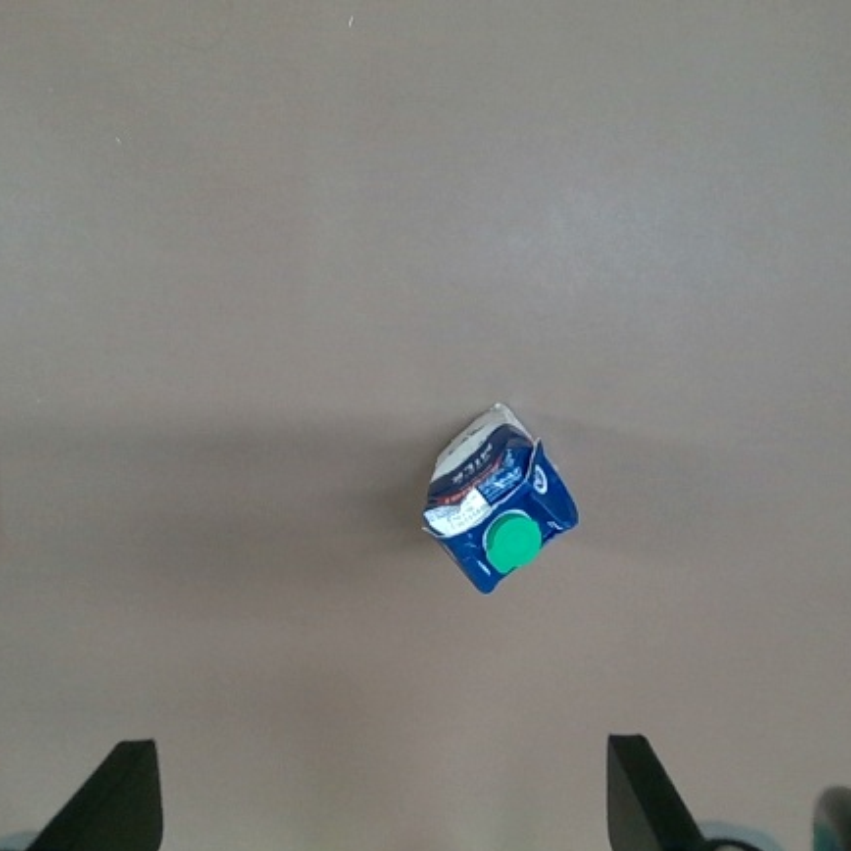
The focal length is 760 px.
teleop check: sideways distance from claw to the green cap (centimetres)?
Answer: Just about 6.0 cm right.
The green cap: how far in front of the fingers, along the direction the hand points (centimetres)?
Answer: 27.8 cm forward.
